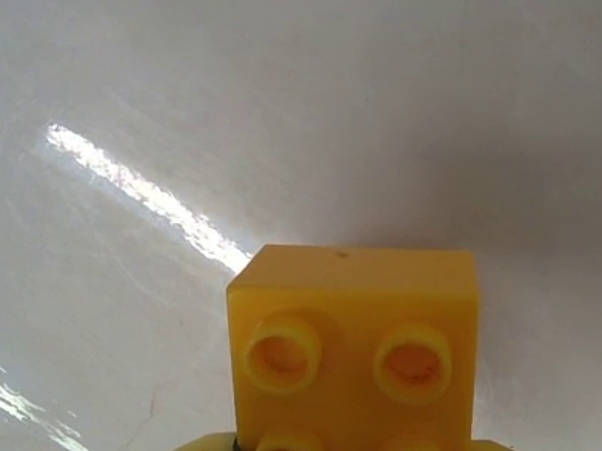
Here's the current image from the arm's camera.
Next, the distance between the orange brick near x=351, y=377 and the surface at x=414, y=404. I need it in centimetres.
Answer:
approximately 0.9 centimetres
Checking: how far is the surface at x=584, y=399 from my camera right now? I need it in centimetres.
Answer:
approximately 12.9 centimetres
How far apart are the surface at x=105, y=347 and the surface at x=117, y=277 in real space, point to point? I need it in centimetres.
Answer:
approximately 1.9 centimetres
i need the depth for the orange brick near x=351, y=377
I need it in centimetres.
Answer:
approximately 7.6 centimetres
I need to know if the surface at x=414, y=404 is closer than 11 centimetres to the camera. (Y/N)
Answer:
Y
Is the gap between the camera and the surface at x=157, y=362 smaller than 33 centimetres? (Y/N)
Answer:
Y
Work out which of the surface at x=234, y=371 and the surface at x=105, y=347 is closer to the camera.
Answer:
the surface at x=234, y=371
